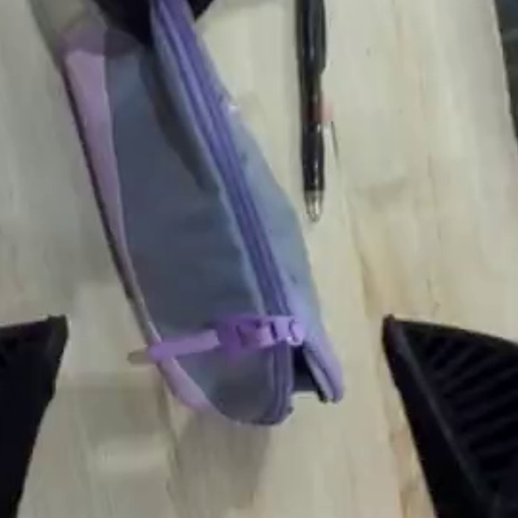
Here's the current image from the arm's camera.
the bag length: 18.0 cm
the bag range from camera: 30.1 cm
the black pen camera range: 40.7 cm
